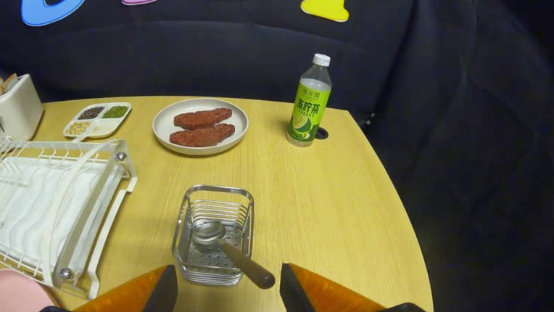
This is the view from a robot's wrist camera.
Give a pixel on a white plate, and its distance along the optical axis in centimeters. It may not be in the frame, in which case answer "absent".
(x=200, y=125), 46.5 cm
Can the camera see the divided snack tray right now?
yep
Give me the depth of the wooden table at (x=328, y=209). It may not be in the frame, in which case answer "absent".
roughly 37.7 cm
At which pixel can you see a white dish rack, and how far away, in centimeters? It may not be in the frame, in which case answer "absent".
(x=35, y=205), 22.6 cm
